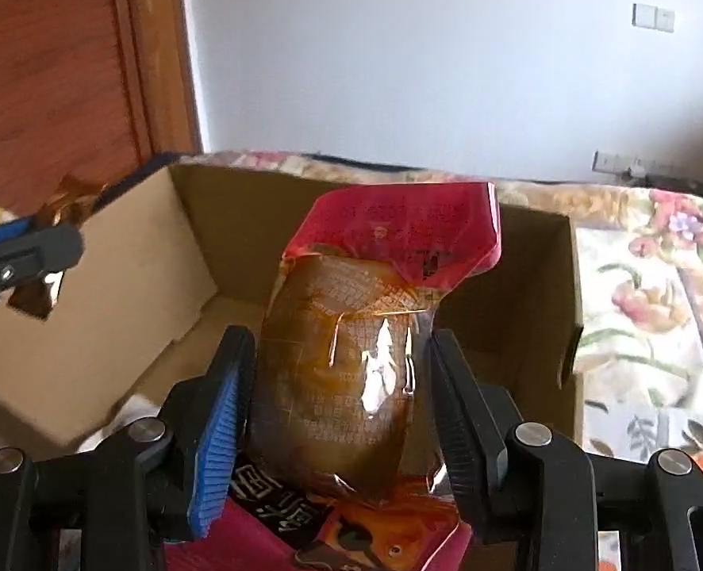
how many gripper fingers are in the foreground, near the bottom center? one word Two
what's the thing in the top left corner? Reddish-brown wooden door
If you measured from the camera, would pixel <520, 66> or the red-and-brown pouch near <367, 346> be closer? The red-and-brown pouch near <367, 346> is nearer.
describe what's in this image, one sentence A gripper is holding a shiny plastic pouch with brown contents and a pinkish-red top over an open cardboard box, with floral fabric and a white wall behind.
